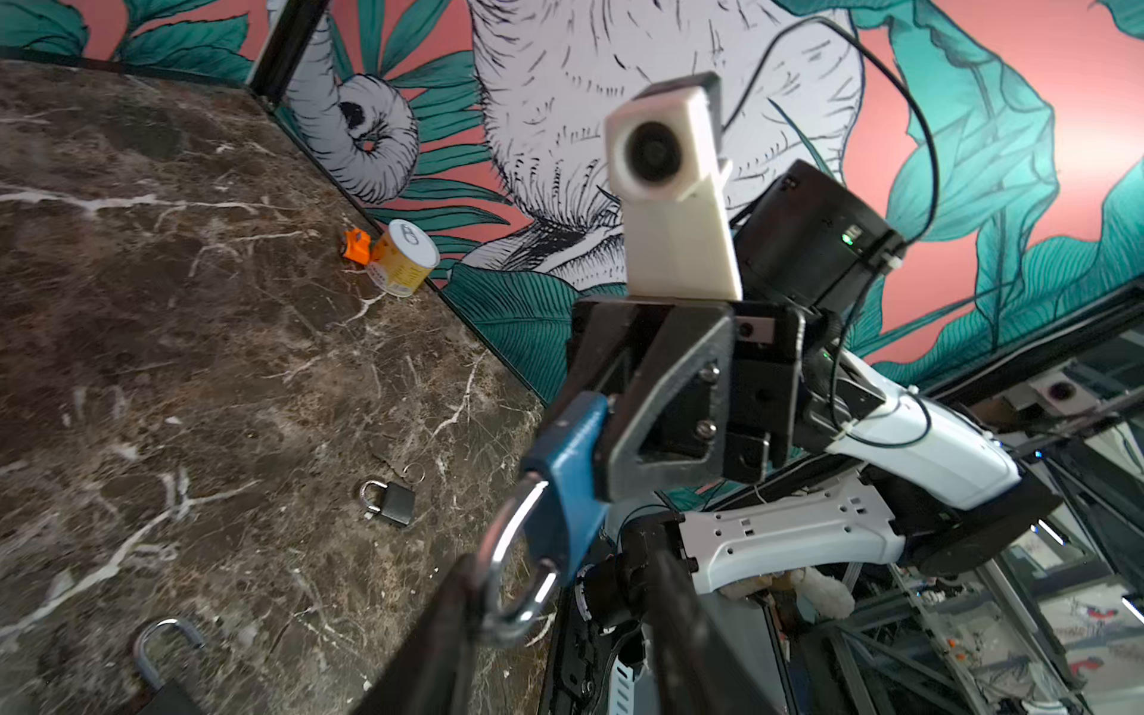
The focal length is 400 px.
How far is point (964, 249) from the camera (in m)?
0.541
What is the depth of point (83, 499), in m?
0.240
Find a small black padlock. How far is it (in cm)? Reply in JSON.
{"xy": [395, 507], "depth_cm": 36.7}
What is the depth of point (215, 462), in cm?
29.7
